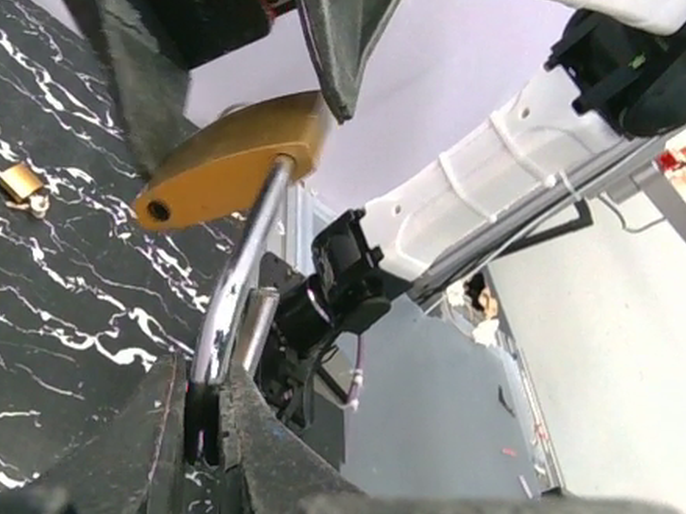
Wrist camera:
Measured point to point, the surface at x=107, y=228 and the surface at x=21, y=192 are 0.087 metres apart.
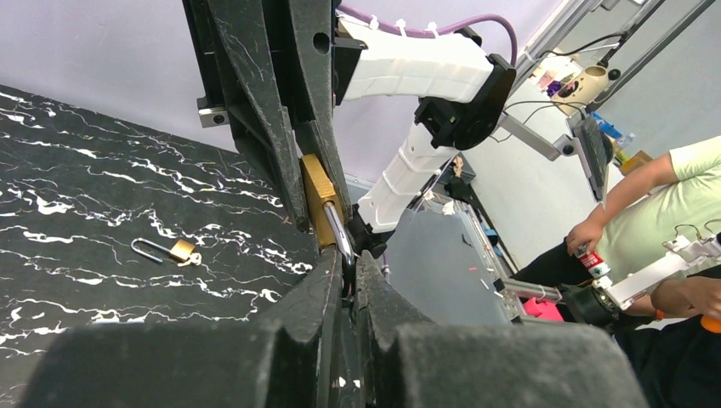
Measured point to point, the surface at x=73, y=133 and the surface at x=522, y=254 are 2.658 metres apart.
